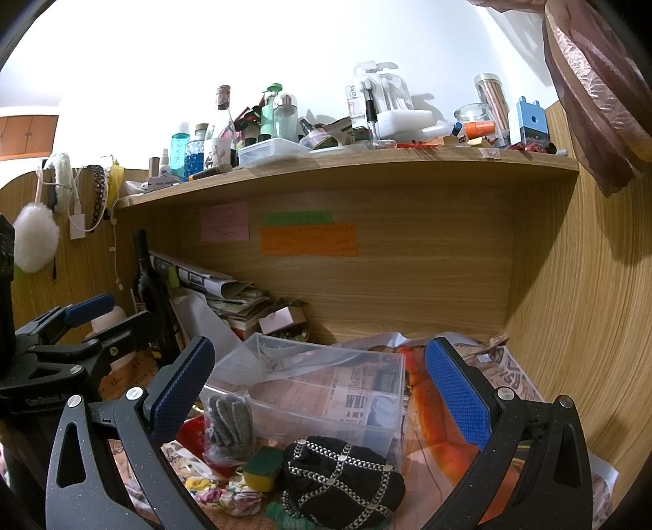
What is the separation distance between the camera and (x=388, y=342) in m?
0.486

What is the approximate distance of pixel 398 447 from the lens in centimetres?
24.7

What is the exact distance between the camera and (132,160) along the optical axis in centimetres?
63.4

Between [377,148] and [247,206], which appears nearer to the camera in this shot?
[377,148]

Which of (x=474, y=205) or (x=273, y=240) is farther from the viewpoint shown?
(x=273, y=240)

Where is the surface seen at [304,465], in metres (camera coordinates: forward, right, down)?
(0.186, -0.015, 0.185)

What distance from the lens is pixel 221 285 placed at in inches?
17.53

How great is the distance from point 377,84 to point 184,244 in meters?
0.588

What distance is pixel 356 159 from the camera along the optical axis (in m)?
0.235

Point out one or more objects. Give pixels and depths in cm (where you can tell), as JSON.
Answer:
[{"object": "studded black fabric pouch", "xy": [342, 477], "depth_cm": 17.3}, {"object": "clear plastic bin", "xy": [326, 387]}]

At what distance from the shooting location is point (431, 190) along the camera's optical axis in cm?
40.4

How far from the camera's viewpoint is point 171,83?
534mm

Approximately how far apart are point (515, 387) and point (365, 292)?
345mm

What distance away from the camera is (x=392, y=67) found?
1.107 feet

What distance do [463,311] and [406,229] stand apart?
0.198 metres

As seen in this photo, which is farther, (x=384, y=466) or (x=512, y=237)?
(x=512, y=237)

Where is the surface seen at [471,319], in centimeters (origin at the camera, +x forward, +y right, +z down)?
(42.7, 30.0, 9.7)

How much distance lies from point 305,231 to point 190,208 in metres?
0.321
